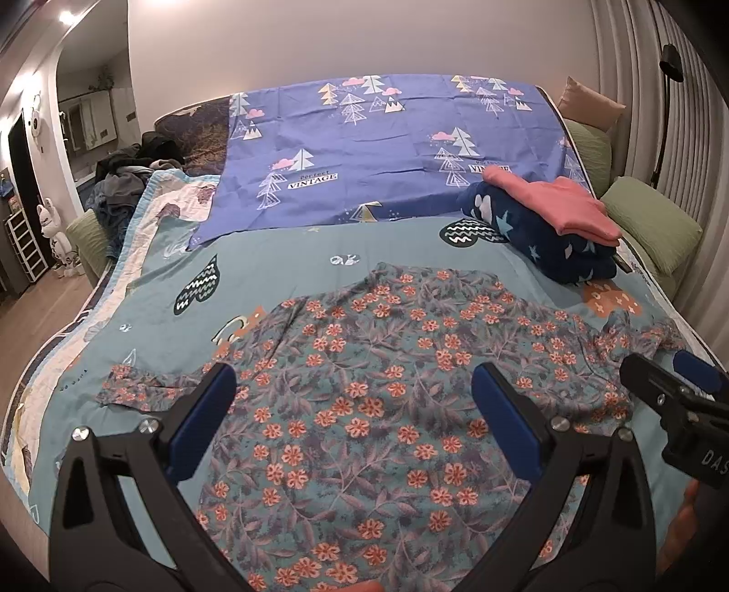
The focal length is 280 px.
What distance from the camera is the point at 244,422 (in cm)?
25.0

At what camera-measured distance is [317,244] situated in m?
0.516

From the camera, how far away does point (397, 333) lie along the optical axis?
0.323 meters

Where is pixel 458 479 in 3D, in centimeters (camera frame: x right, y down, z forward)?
(8.6, 15.6, 17.7)

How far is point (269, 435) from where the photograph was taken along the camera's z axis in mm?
236

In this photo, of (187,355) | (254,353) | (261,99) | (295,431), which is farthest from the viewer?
(261,99)

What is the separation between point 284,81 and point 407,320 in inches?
51.02

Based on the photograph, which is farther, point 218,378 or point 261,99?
point 261,99

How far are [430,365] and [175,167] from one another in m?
1.255

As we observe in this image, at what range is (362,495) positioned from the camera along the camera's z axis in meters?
0.178

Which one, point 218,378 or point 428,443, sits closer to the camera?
point 218,378

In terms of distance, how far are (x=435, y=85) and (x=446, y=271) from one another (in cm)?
105.5

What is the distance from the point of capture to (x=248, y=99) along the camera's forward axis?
0.988 meters

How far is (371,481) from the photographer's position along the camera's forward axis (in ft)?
0.619

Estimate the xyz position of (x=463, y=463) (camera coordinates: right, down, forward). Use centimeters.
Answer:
(9.2, 14.6, 18.7)

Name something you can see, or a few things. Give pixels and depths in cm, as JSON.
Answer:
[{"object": "purple sheet", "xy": [387, 150], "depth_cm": 87.5}, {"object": "floral shirt", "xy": [387, 387], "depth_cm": 25.3}]

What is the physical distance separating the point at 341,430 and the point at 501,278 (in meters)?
0.316

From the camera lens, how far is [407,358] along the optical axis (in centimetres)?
28.0
